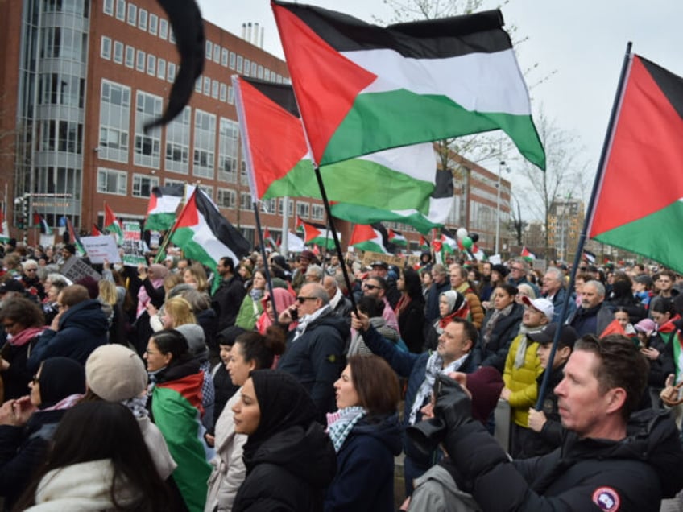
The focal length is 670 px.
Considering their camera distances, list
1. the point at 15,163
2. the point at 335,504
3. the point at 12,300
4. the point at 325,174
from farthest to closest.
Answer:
the point at 15,163 → the point at 325,174 → the point at 12,300 → the point at 335,504

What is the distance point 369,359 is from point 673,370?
3.94 m

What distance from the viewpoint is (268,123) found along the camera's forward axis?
264 inches

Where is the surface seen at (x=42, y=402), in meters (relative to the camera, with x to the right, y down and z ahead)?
(-1.57, 0.77, 3.49)

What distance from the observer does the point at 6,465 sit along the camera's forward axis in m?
3.15

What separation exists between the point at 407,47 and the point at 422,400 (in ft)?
8.57

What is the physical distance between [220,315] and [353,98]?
197 inches

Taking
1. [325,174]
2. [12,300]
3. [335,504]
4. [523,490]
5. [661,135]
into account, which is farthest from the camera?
[325,174]

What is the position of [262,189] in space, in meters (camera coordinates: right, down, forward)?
(-0.78, -0.65, 6.51)

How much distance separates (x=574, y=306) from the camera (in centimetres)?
816

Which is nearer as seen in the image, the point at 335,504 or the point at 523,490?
the point at 523,490

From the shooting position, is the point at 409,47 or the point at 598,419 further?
the point at 409,47

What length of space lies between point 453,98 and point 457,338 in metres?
1.77

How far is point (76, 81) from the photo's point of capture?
47.8 m

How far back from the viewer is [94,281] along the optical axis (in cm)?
692

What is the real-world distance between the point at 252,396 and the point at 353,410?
76cm

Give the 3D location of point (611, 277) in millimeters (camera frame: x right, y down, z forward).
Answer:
(5964, 471, 14688)

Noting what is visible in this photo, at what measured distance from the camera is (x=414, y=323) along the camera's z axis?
871cm

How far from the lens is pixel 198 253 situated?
9938 mm

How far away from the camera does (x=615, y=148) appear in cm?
427

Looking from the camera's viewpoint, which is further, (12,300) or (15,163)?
(15,163)

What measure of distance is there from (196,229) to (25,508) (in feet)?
25.6

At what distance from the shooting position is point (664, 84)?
434 cm
